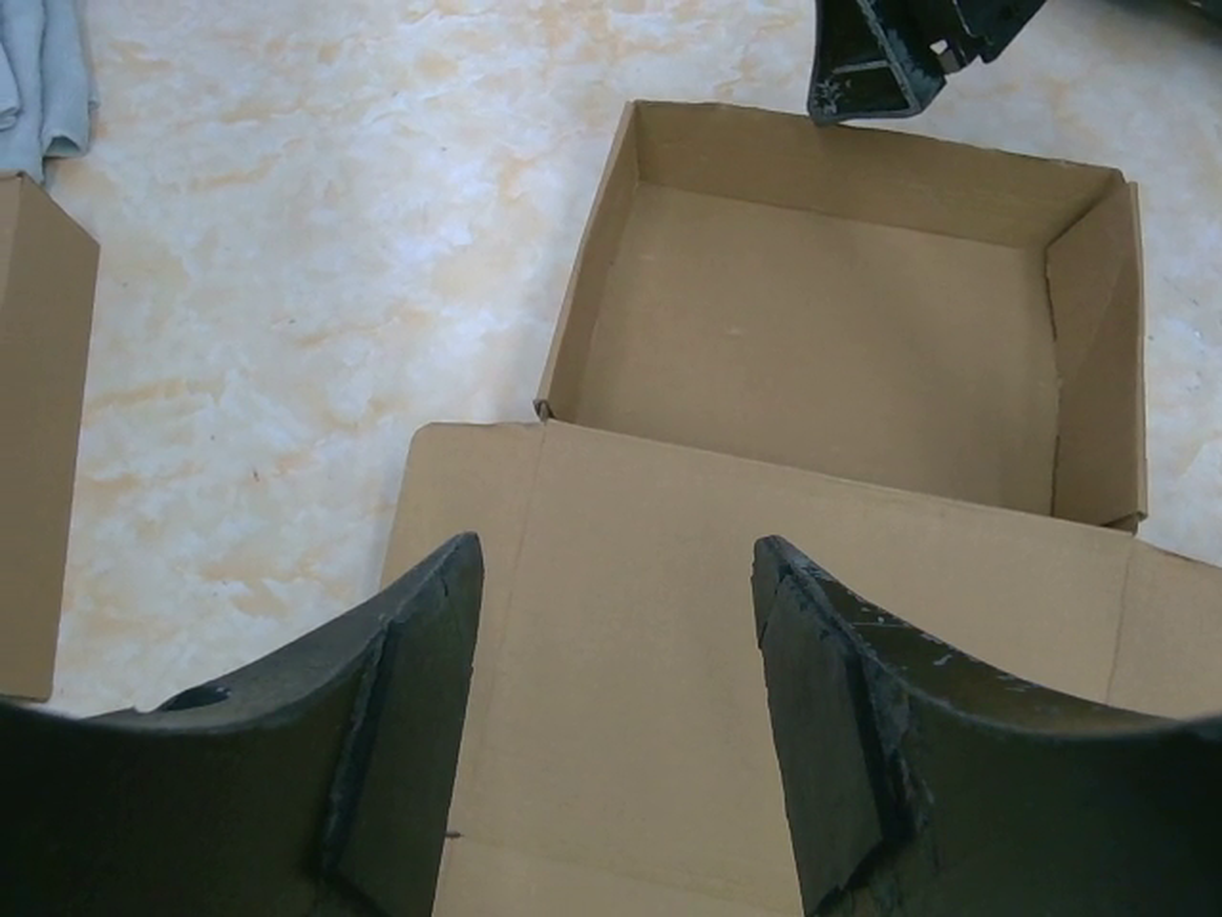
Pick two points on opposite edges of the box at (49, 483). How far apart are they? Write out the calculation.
Actual size ≈ 25.8 cm
Edges: (49, 199), (49, 696)
Apparent size = 696 − 199 = 497 px
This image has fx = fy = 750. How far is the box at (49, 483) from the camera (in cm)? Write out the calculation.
Distance from the camera = focal length × actual size ÷ apparent size = 750 × 25.8 ÷ 497 = 38.9 cm
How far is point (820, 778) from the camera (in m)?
0.101
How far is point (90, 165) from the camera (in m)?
0.457
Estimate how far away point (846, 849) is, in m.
0.090
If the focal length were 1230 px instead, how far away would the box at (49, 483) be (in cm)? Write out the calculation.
Distance from the camera = focal length × actual size ÷ apparent size = 1230 × 25.8 ÷ 497 = 63.9 cm
